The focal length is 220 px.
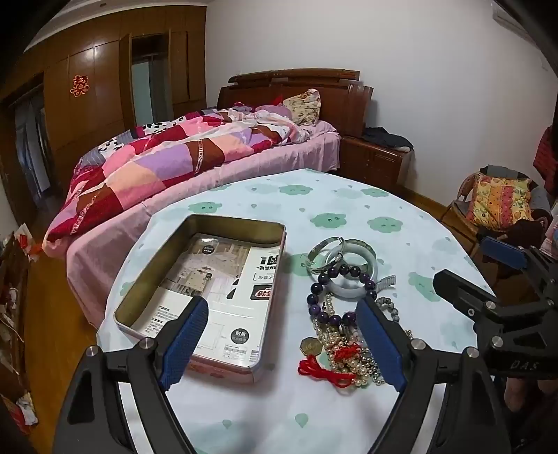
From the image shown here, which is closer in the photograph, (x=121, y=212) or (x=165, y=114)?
(x=121, y=212)

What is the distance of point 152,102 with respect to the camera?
8.789 ft

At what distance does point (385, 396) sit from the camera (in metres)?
0.145

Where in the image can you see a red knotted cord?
(324, 370)

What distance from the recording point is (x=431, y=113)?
1.189 m

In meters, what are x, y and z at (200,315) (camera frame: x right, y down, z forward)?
(-0.041, 0.037, 0.098)

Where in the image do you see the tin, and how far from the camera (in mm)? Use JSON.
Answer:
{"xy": [206, 290], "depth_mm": 247}

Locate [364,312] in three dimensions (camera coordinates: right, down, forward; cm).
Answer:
(4.2, 3.6, 9.8)

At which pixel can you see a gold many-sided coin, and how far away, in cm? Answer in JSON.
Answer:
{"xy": [310, 346], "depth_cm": 19.8}

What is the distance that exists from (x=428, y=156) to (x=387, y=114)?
1.647 ft

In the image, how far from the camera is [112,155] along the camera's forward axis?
0.811 metres

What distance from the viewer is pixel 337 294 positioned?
246 mm

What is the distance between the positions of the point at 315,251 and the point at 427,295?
6.88 inches

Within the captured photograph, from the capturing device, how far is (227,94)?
2.261 metres

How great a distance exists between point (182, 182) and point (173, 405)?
0.872 metres

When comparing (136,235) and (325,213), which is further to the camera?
(136,235)

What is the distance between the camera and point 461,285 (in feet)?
0.307

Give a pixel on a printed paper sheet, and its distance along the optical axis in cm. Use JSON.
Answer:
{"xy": [223, 283], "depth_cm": 25.8}

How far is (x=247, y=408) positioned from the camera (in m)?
0.143

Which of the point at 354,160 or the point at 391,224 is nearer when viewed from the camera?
the point at 391,224

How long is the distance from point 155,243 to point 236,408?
0.273m

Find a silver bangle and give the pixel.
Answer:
(324, 253)
